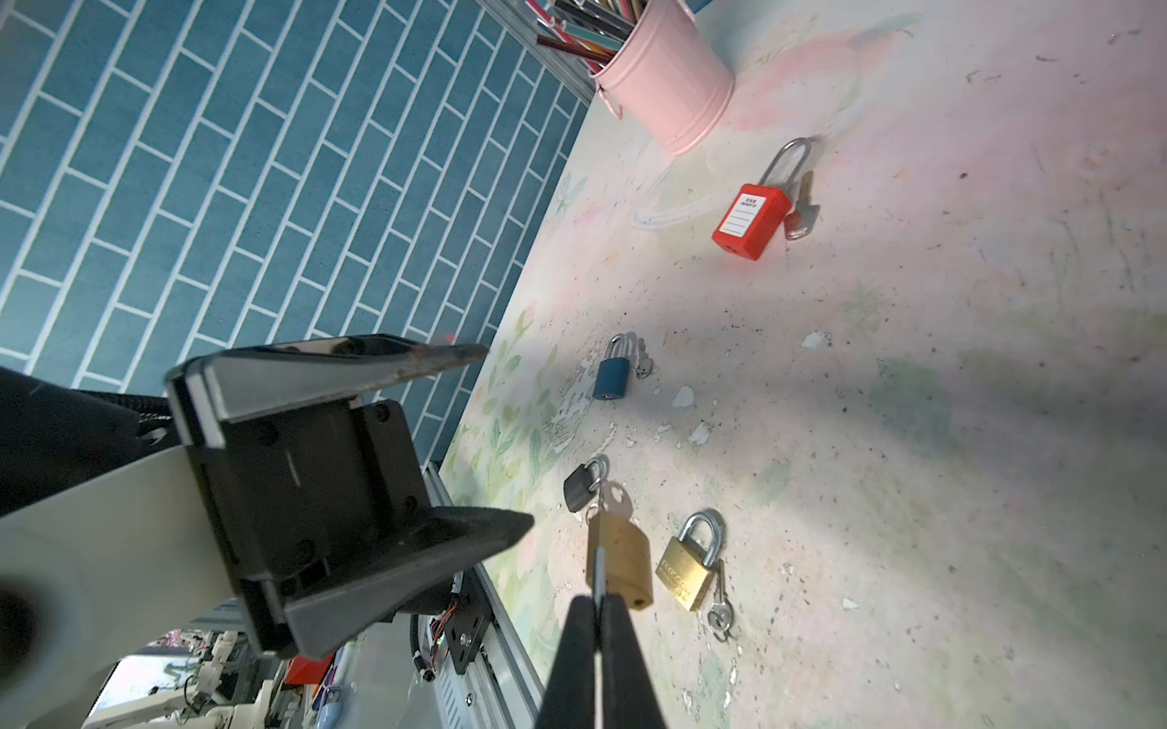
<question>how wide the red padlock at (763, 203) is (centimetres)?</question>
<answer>3.5</answer>
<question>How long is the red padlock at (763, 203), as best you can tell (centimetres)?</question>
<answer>10.1</answer>
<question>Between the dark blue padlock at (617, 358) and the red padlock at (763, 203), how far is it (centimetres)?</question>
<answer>16.8</answer>
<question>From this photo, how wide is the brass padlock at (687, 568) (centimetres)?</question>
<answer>3.1</answer>
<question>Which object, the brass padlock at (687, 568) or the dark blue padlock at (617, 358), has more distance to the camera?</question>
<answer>dark blue padlock</answer>
